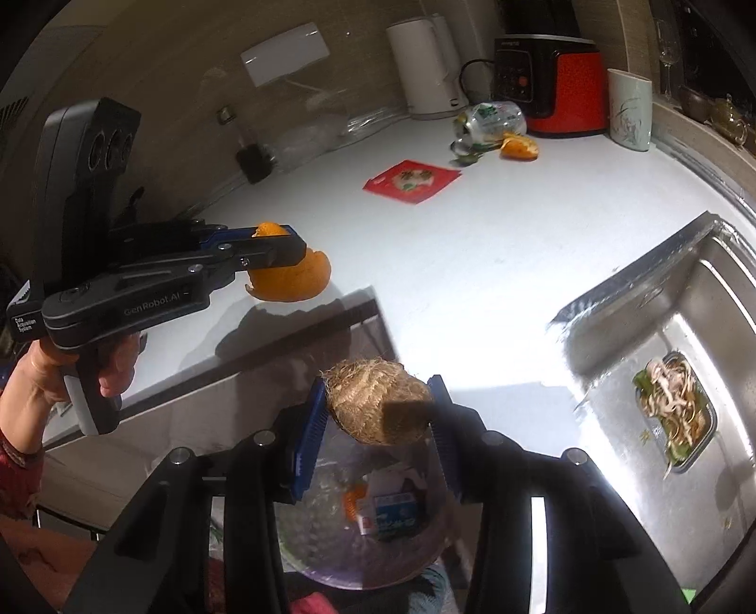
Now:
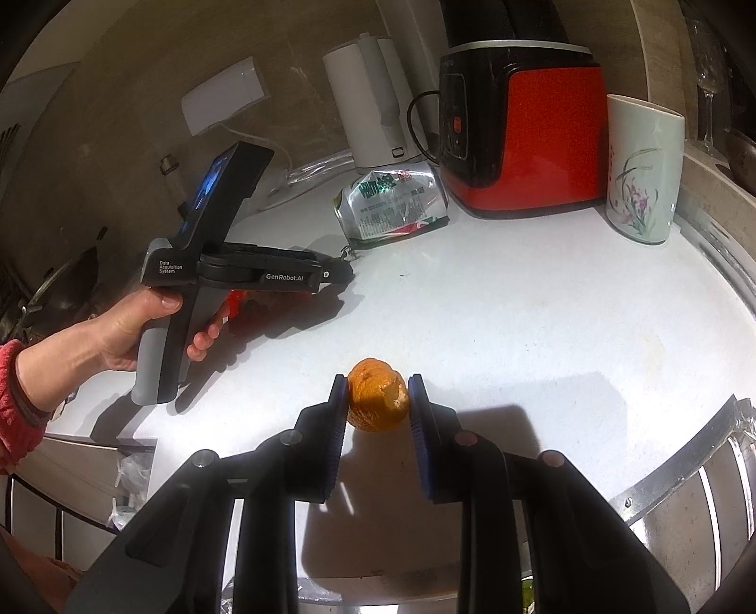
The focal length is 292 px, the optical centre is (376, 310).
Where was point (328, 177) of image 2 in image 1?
[390, 122]
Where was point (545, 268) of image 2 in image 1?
[592, 159]
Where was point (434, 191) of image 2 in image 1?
[520, 118]
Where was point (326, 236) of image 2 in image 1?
[434, 150]
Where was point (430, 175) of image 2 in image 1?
[516, 108]
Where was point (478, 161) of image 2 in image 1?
[540, 103]
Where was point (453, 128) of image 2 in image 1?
[518, 83]
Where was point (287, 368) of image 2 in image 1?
[482, 206]
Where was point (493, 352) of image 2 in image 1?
[591, 187]
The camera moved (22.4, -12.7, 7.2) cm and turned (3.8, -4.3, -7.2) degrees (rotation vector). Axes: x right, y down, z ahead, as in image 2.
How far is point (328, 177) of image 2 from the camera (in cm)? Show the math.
Same point in image 1: (390, 122)
Lens distortion: too large to triangulate
Depth: about 55.9 cm
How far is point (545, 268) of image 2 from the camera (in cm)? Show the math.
Same point in image 1: (592, 159)
Lens distortion: too large to triangulate
Depth: about 21.5 cm
